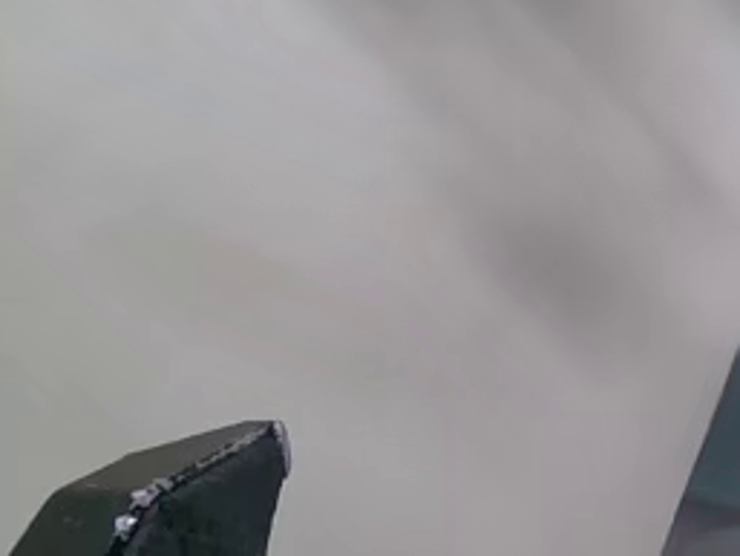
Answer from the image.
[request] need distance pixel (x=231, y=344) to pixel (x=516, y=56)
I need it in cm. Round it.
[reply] ~9 centimeters
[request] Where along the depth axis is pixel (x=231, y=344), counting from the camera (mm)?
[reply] ~148 millimeters
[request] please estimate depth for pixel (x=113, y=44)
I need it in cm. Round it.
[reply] ~16 centimeters
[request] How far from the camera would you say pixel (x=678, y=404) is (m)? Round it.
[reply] ~0.19 meters
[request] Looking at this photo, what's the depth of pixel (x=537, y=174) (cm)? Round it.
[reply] ~20 centimeters
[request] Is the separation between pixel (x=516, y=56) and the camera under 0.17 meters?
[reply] no
